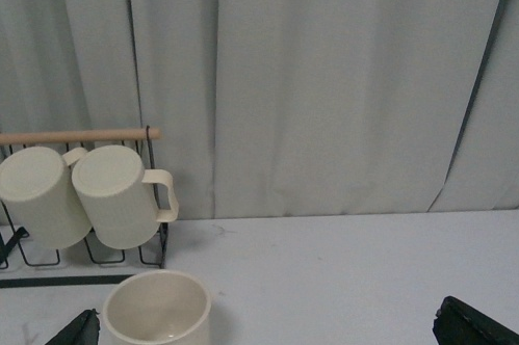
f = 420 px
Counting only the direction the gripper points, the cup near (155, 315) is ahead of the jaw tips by 243 mm.
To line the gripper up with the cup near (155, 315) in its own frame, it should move 72 mm left and 229 mm down.
